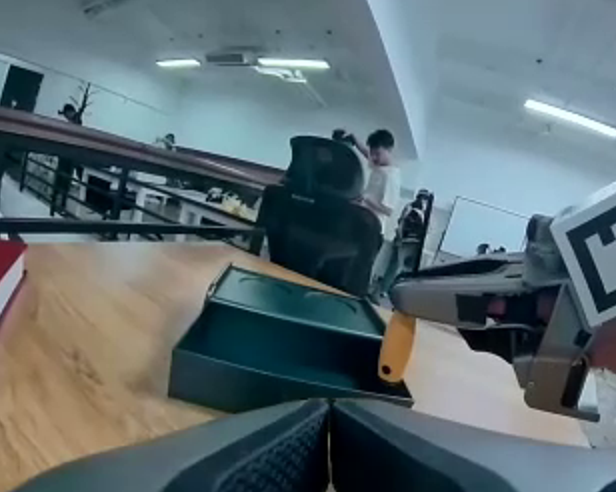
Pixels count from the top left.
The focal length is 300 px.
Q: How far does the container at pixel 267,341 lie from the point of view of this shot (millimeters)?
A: Approximately 368 mm
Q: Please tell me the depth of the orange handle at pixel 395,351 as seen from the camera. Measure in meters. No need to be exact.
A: Approximately 0.24 m
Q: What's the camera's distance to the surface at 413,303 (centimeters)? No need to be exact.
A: Approximately 22 cm
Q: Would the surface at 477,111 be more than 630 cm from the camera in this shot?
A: No
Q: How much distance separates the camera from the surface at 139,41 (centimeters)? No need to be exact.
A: Approximately 451 cm
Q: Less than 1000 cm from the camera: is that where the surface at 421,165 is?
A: Yes
